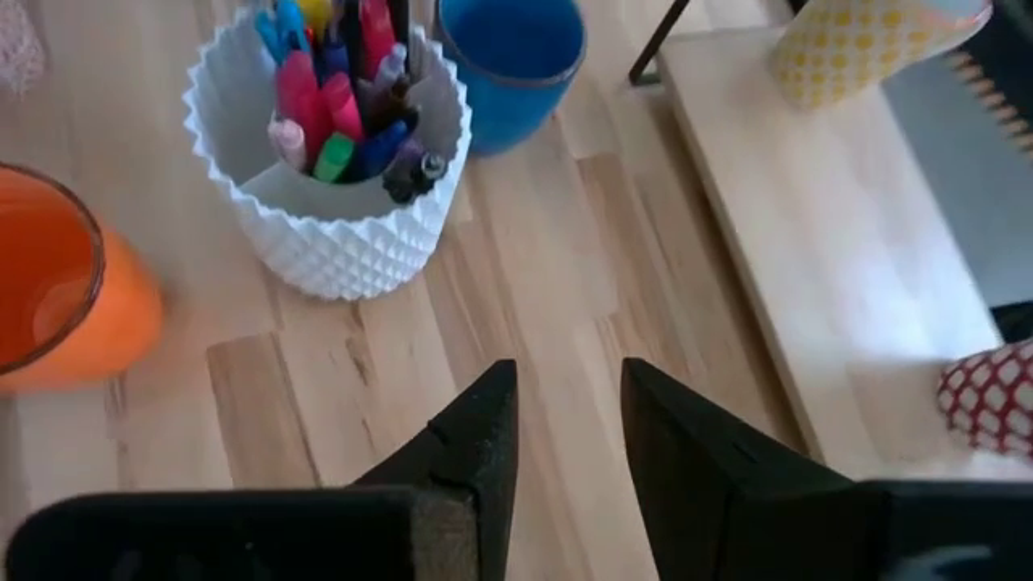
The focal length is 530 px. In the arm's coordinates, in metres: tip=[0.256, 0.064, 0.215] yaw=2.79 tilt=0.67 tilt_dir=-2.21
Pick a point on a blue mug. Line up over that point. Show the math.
Blue mug: at (514, 41)
Where the gripper would land: (462, 421)
Error right in the picture: about 0.017 m
Error up in the picture: about 0.234 m
Picture right, in the arm's axes = (cos(yaw), sin(yaw)) = (cos(2.79), sin(2.79)) = (-0.939, 0.344)
Picture up, in the arm's axes = (-sin(yaw), cos(yaw)) = (-0.344, -0.939)
Move = error right * picture right + error up * picture up = 0.017 * (-0.939, 0.344) + 0.234 * (-0.344, -0.939) = (-0.096, -0.214) m
Goal = tip + move = (0.256, 0.064) + (-0.096, -0.214) = (0.160, -0.150) m
Length of the move = sqrt((-0.096)^2 + (-0.214)^2) = 0.235 m
Lined up to begin with (within 0.02 m)? 0.235 >= 0.02, so no
